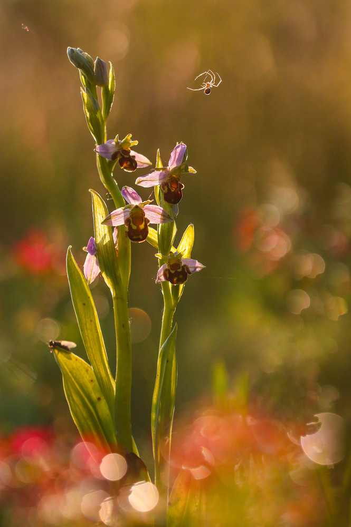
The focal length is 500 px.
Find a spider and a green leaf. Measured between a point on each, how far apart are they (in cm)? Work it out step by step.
Spider: at (207, 84), depth ≈ 20.7 cm
Green leaf: at (91, 329), depth ≈ 18.3 cm
Offset across the image ≈ 10.9 cm
Depth offset = 20.7 − 18.3 = 2.4 cm
Total distance = √(offset across the image² + depth offset²) = √(10.9² + 2.4²) = 11.2 cm
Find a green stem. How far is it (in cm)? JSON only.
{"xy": [120, 319], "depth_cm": 17.6}
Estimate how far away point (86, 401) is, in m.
0.181
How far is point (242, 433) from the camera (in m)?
0.186
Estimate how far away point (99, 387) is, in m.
0.182
